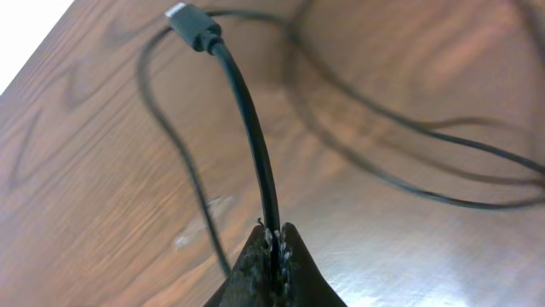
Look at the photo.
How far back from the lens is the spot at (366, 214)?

From the look of it, the spot at (366, 214) is 229 mm from the camera.

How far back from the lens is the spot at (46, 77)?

From the look of it, the spot at (46, 77) is 337 mm from the camera.

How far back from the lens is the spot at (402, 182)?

From the look of it, the spot at (402, 182) is 222 mm from the camera.

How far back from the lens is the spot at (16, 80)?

From the look of it, the spot at (16, 80) is 352 mm from the camera.

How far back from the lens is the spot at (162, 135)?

From the look of it, the spot at (162, 135) is 288 mm from the camera.

